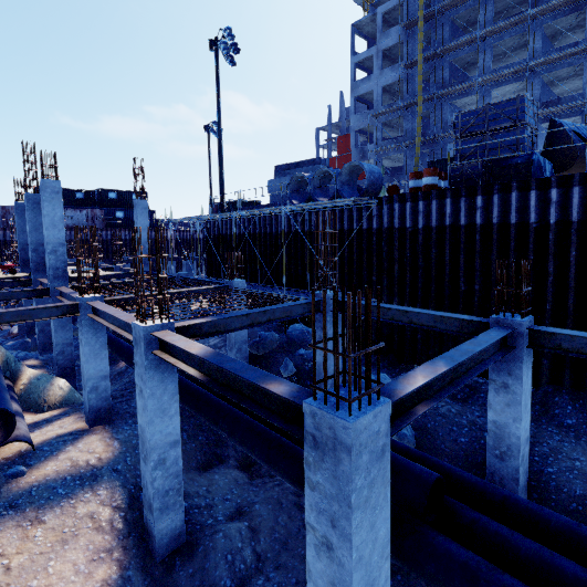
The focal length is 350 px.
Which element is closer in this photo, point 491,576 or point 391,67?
point 491,576

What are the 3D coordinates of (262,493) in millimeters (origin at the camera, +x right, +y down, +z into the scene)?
(-743, 5015, 9383)

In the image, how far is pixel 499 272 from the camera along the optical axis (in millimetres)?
6733

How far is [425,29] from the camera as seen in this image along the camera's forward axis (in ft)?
112

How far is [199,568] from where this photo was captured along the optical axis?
7363 millimetres

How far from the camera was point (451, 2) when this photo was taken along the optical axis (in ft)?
101

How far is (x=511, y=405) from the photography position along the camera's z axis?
22.0ft

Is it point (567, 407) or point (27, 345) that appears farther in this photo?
point (27, 345)

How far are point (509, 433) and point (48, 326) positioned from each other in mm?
20333

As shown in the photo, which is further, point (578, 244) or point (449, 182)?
point (449, 182)

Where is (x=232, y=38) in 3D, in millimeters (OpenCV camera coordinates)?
(-3850, -16388, 21817)

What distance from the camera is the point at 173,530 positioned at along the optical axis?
7.72m

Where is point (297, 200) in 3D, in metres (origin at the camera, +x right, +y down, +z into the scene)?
(0.28, -4.95, 18.39)

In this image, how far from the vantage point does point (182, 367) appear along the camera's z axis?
606 centimetres

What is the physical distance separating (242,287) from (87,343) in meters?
5.44

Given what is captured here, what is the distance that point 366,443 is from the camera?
10.7 feet

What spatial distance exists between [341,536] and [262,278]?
675 inches

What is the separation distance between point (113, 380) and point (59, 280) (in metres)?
5.25

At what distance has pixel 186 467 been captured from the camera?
10617 mm

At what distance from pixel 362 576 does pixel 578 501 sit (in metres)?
6.35

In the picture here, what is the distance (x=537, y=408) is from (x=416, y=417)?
7887 millimetres

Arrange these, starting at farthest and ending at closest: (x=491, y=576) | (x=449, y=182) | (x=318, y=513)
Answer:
1. (x=449, y=182)
2. (x=491, y=576)
3. (x=318, y=513)

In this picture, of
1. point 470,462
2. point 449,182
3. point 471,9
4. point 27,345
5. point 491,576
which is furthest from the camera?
point 471,9
